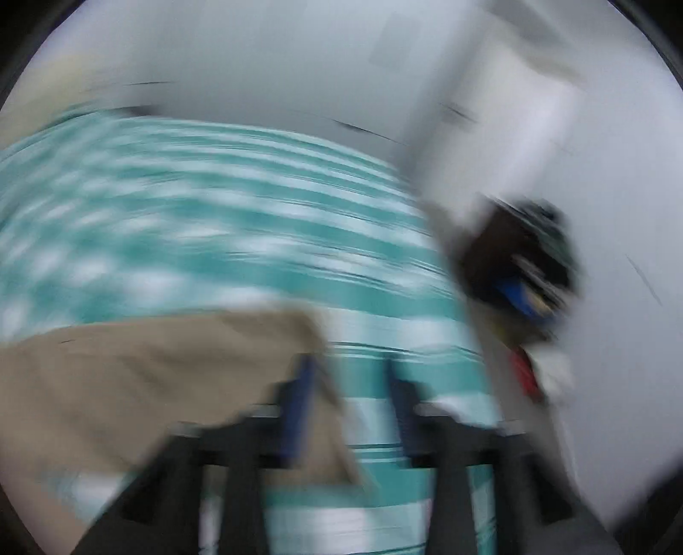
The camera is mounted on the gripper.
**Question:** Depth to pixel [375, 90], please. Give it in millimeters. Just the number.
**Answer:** 1439

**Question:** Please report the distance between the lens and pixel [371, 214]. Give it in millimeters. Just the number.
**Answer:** 711

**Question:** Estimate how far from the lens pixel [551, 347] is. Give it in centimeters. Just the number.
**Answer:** 124.5

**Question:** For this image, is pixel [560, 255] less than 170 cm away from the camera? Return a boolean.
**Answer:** true

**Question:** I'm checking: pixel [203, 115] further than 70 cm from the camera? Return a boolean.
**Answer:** true

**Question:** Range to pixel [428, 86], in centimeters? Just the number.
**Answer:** 139.1

